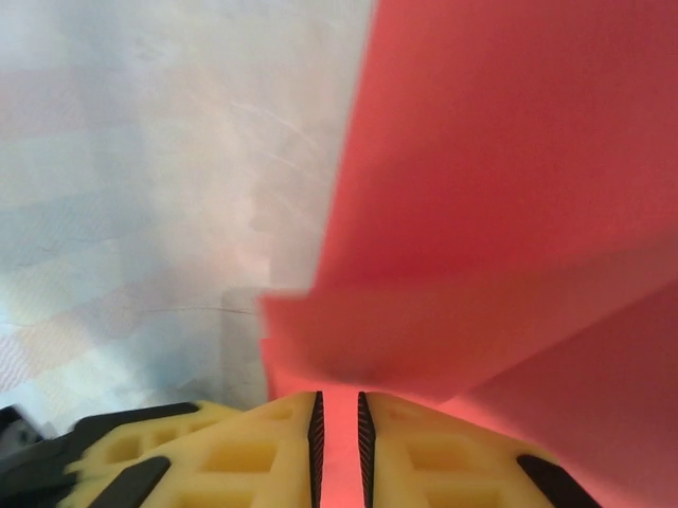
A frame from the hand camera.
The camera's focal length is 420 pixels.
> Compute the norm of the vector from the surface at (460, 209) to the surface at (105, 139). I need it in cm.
12.8 centimeters.
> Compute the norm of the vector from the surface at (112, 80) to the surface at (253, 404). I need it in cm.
11.9 centimeters.
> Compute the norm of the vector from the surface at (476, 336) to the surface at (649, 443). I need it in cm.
3.5 centimeters.
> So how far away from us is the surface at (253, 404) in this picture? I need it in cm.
15.1 centimeters.
